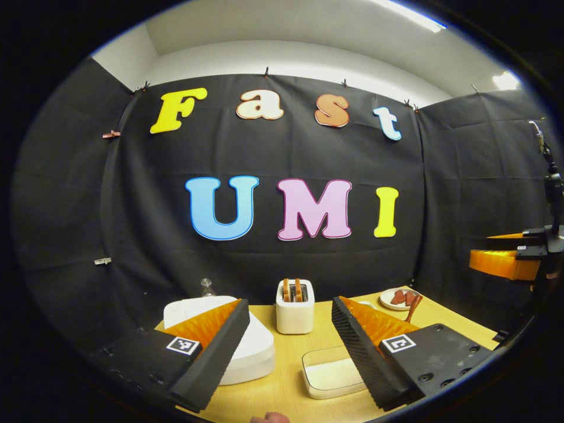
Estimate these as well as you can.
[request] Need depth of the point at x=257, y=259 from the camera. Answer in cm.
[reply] roughly 80.8 cm
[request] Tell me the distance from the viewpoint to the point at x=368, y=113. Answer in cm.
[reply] roughly 87.7 cm
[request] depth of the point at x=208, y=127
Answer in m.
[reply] roughly 0.758 m
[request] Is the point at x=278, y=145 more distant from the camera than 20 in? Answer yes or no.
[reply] yes
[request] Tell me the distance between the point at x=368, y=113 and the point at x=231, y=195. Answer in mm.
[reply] roughly 929 mm
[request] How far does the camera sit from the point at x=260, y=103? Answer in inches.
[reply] roughly 31.1 in
